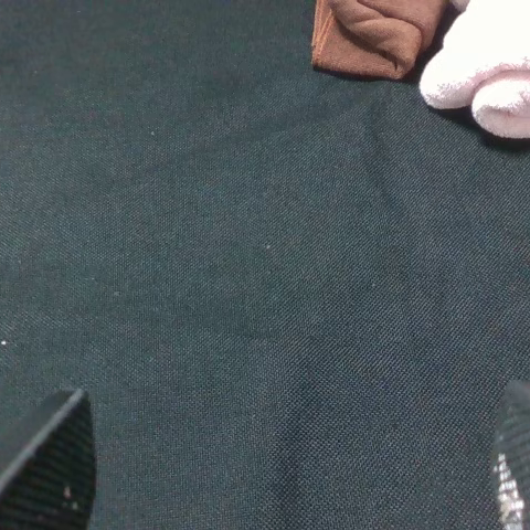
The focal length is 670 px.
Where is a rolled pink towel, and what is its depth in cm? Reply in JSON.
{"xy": [520, 66], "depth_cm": 41.7}
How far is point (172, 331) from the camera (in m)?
0.395
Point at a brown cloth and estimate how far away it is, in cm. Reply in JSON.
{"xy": [378, 31], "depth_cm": 47.2}
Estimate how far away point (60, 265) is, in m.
0.423
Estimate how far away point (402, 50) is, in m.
0.474
